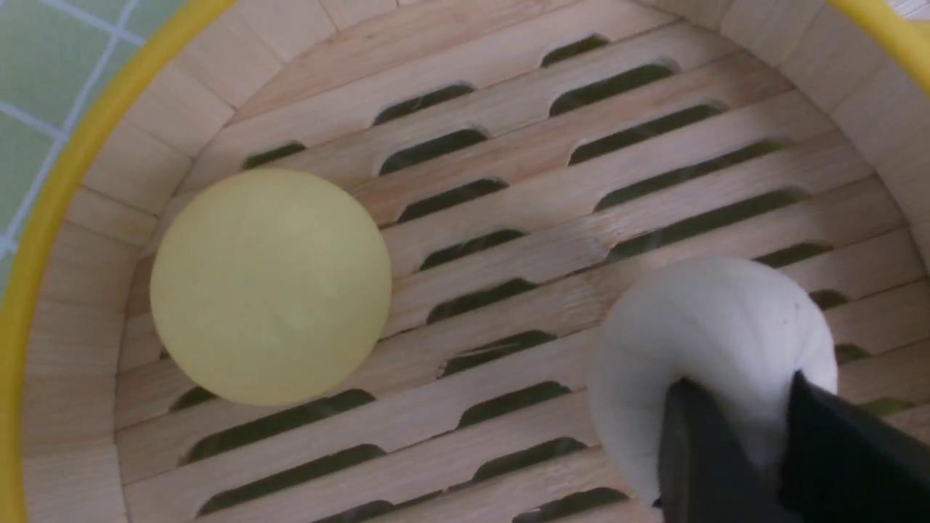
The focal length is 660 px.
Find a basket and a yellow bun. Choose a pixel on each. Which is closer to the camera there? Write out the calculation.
Basket: pixel (572, 142), depth ≈ 17.2 cm
Yellow bun: pixel (272, 269), depth ≈ 14.1 cm
Comparison: 14.1 < 17.2
Answer: yellow bun
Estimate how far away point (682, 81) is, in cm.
17.3
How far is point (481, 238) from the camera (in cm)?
17.3
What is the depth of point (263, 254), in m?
0.14
